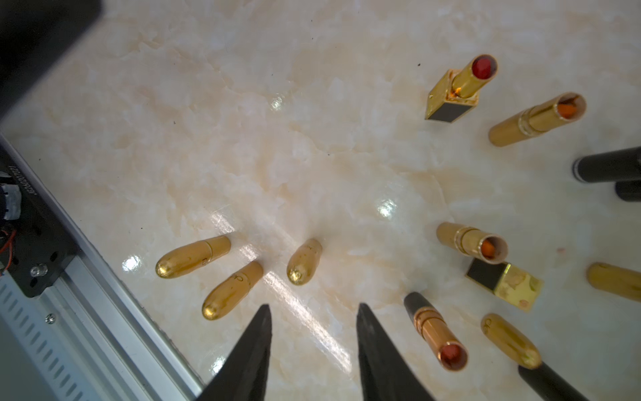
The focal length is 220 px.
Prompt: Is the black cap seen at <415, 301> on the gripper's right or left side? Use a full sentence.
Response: Compared with the jaws, the black cap seen at <415, 301> is off to the right.

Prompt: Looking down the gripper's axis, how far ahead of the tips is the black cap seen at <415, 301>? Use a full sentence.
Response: In the pointing direction, the distance still to close between the jaws and the black cap seen at <415, 301> is 0.060 meters.

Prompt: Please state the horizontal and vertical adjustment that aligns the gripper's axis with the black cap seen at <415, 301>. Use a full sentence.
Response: To line the gripper up with the black cap seen at <415, 301> in its own frame, it should move 0.079 meters right and 0.063 meters down.

